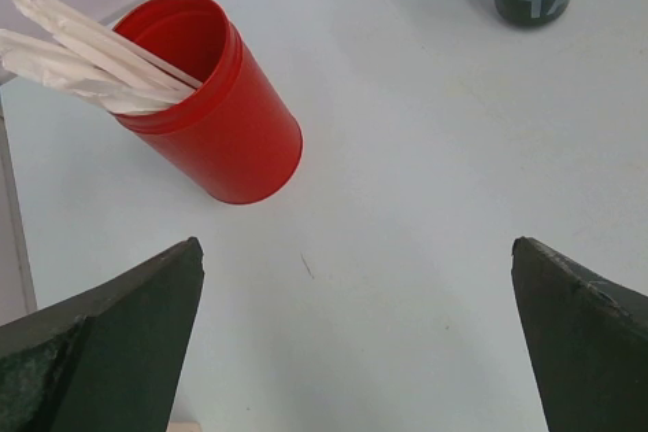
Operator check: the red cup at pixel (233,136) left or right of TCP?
left

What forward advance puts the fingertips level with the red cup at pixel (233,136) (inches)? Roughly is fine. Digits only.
8

